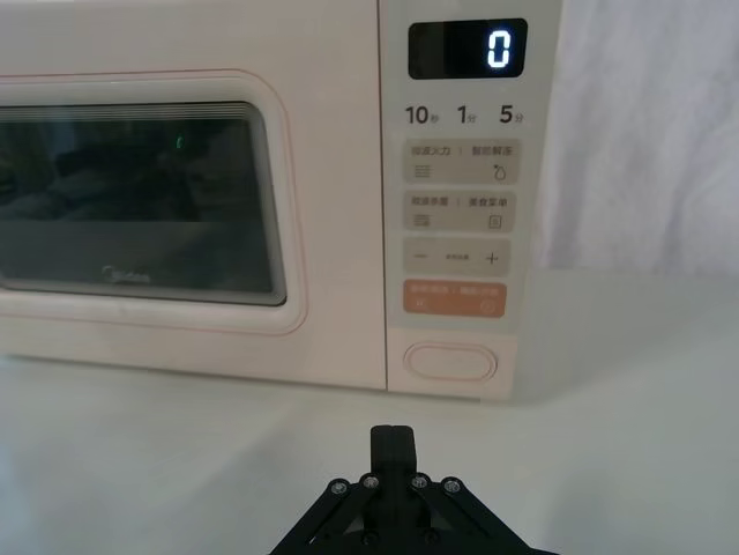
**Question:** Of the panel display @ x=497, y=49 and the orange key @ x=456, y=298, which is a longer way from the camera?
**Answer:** orange key

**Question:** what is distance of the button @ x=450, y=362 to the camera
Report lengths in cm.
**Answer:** 28.6

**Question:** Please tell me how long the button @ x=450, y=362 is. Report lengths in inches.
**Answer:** 2.2

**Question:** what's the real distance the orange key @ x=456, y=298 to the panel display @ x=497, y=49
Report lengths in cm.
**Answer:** 13.0

